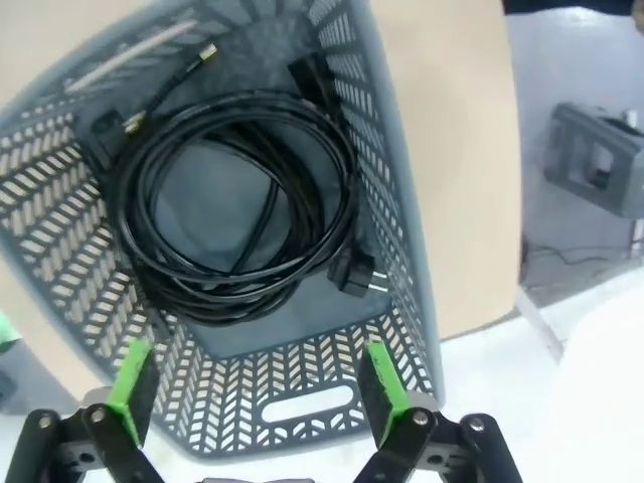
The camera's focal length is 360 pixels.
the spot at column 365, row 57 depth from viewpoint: 13.0 cm
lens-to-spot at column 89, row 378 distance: 38.3 cm
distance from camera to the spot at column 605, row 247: 141.1 cm
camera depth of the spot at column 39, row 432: 6.9 cm
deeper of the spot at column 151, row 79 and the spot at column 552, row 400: the spot at column 552, row 400
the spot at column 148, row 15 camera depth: 10.8 cm
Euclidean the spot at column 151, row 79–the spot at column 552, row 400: 73.1 cm
